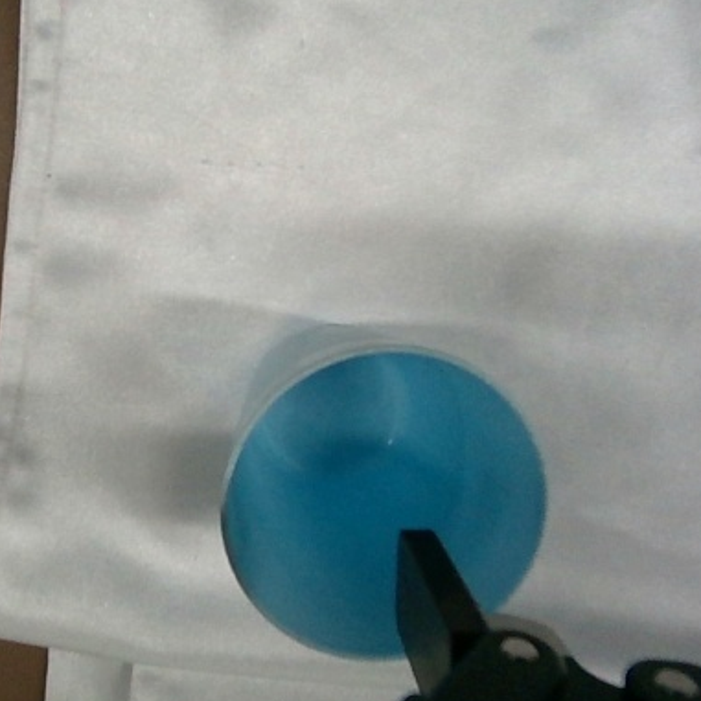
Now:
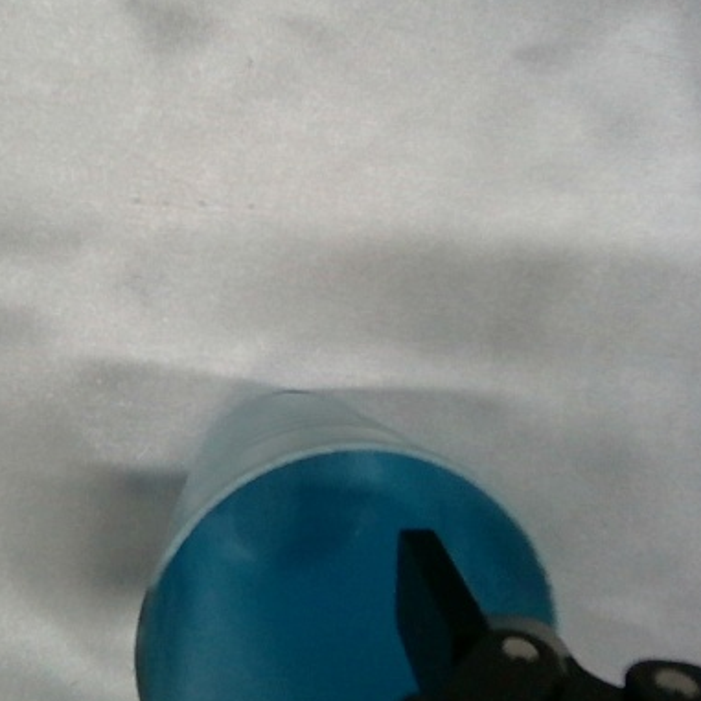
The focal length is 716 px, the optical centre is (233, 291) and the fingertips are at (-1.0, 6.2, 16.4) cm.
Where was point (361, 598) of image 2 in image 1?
[390, 497]
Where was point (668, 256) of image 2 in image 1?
[662, 213]
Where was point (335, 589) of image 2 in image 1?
[368, 490]
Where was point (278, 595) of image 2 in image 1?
[321, 493]
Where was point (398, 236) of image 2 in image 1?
[426, 194]
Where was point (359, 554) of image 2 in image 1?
[388, 463]
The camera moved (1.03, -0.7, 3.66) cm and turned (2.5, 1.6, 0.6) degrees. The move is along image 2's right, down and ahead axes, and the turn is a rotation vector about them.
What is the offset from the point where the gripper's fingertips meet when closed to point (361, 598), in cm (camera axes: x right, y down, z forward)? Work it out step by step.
Same point in image 1: (390, 497)
Lens distortion: small
Corrected for the turn = (390, 497) rotated by (-2.5, -1.6, -0.6) degrees = (373, 528)
Disparity in y = 528 − 598 = -70 px
Pixels from centre = 528 − 291 = 237 px
Depth = (focal length × move down − pixels from centre × move ahead) / disparity = (716 × (-0.7) − 237 × 3.66) / (-70) = (-501.2 − 867.42) / (-70) = -1368.62 / (-70) = 19.6 cm
Right of the camera = (x − centre x) × depth / focal length = (361 − 233) × 19.6 / 716 = 3.5 cm
Down from the camera = (y − centre y) × depth / focal length = (598 − 291) × 19.6 / 716 = 8.4 cm
From the fingertips = (right, down, depth) − fingertips = (3.5, 8.4, 19.6) − (-1.0, 6.2, 16.4) = (4.5, 2.2, 3.2) cm
Is that point where the fingertips would close? no
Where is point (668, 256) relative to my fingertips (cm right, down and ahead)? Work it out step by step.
Same point in image 1: (662, 213)
Lens distortion: small
Corrected for the turn = (662, 213) rotated by (-2.5, -1.6, -0.6) degrees = (633, 241)
Disparity in x = 633 − 668 = -35 px
Pixels from centre = 633 − 233 = 400 px
Depth = (focal length × move right − pixels from centre × move ahead) / disparity = (716 × 1.03 − 400 × 3.66) / (-35) = (737.48 − 1464) / (-35) = -726.52 / (-35) = 20.8 cm
Right of the camera = (x − centre x) × depth / focal length = (668 − 233) × 20.8 / 716 = 12.6 cm
Down from the camera = (y − centre y) × depth / focal length = (256 − 291) × 20.8 / 716 = -1.0 cm
From the fingertips = (right, down, depth) − fingertips = (12.6, -1.0, 20.8) − (-1.0, 6.2, 16.4) = (13.6, -7.2, 4.4) cm
Is that point where the fingertips would close? no
